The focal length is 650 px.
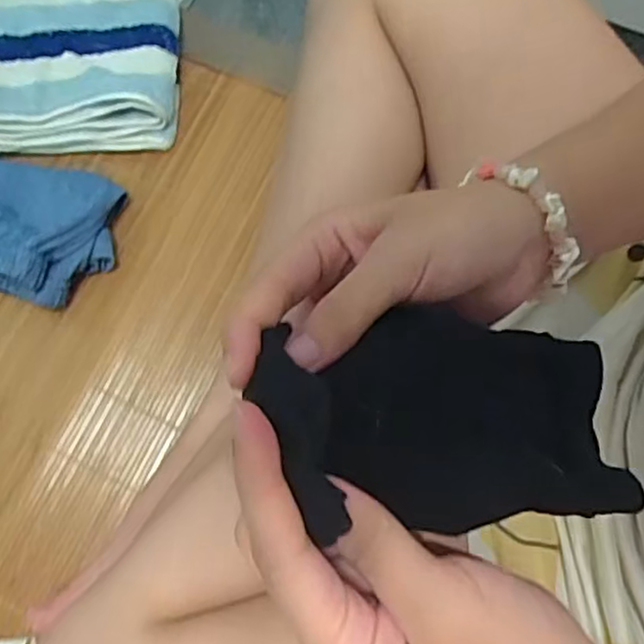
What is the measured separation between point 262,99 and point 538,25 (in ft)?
0.738

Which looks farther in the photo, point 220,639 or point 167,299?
point 167,299

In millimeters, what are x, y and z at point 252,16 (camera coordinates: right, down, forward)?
(-126, -551, 1158)

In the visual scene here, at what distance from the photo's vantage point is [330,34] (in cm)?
43.4

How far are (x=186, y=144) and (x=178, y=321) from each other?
0.151 meters

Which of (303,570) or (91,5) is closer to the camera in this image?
(303,570)

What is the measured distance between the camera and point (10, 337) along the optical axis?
487 millimetres

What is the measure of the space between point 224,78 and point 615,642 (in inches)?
18.98

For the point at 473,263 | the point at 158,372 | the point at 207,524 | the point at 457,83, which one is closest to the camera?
the point at 473,263

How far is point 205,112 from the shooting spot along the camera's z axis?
547 millimetres

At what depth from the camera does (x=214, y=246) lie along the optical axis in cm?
53.1

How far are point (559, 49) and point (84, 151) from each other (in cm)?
36.5

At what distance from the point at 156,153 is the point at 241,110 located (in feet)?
0.262

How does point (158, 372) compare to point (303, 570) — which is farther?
point (158, 372)

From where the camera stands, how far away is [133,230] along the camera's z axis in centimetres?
52.3

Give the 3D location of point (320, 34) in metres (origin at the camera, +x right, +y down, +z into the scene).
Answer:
(-0.001, -0.197, 0.441)

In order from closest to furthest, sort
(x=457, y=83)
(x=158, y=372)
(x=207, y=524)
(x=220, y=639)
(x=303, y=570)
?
(x=303, y=570) < (x=220, y=639) < (x=207, y=524) < (x=457, y=83) < (x=158, y=372)

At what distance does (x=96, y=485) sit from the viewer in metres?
0.477

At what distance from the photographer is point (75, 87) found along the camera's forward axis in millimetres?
501

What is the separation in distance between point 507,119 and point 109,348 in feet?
1.100

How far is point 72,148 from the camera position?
518 millimetres

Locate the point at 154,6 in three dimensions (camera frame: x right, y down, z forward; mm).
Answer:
(-136, -258, 520)

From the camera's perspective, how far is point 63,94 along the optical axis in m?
0.500
